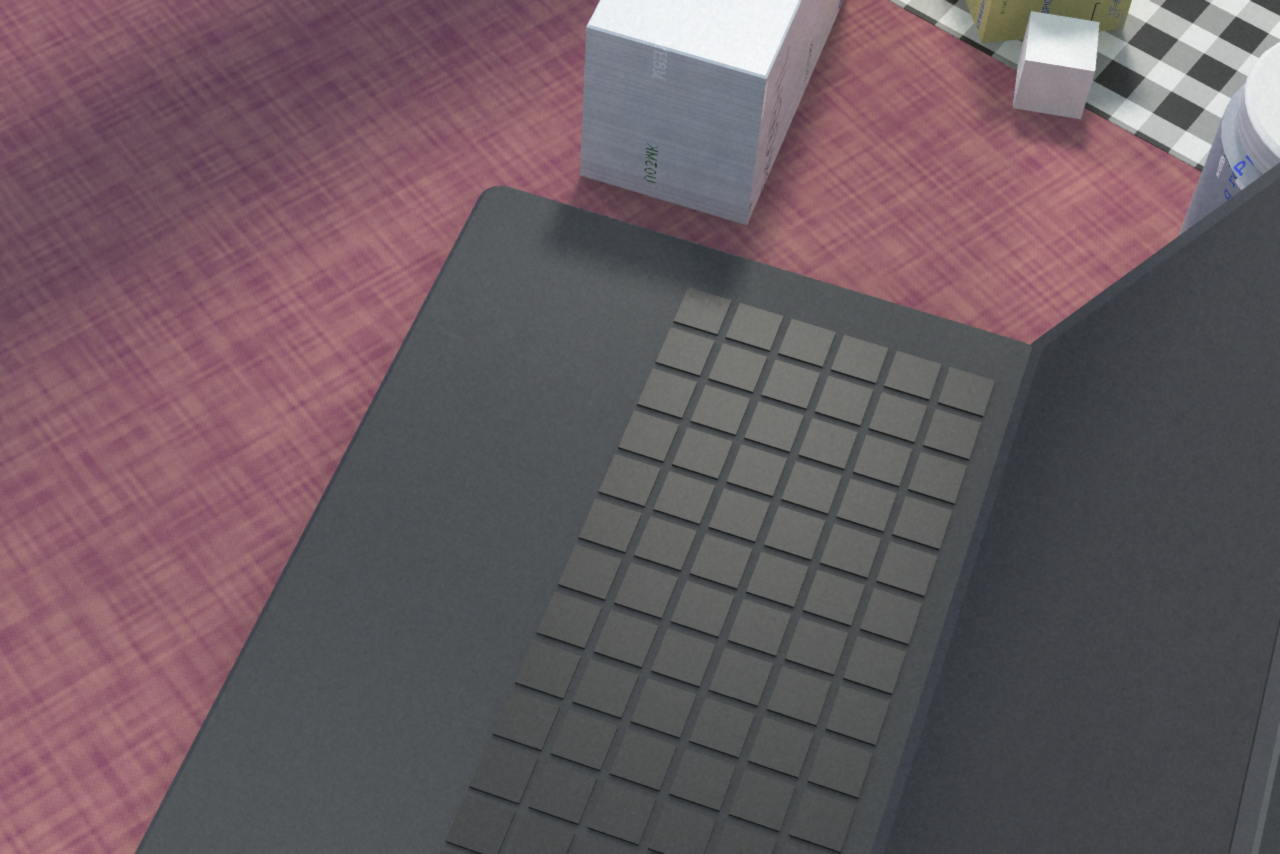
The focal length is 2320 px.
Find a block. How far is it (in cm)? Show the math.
Position in the image: (1056, 65)
Endpoints: (1048, 113), (1064, 17)
Size in pixels = sqrt((1064 - 1048)^2 + (113 - 17)^2) = 97 px
Physical size ≈ 3.7 cm
Depth = focal length * physical size / size in pixels = 2320 * 3.7 / 97 = 88.5 cm
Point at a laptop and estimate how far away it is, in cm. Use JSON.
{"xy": [776, 569], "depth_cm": 74.6}
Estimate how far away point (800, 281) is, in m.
0.82
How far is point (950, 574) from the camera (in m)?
0.75
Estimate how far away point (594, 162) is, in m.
0.85
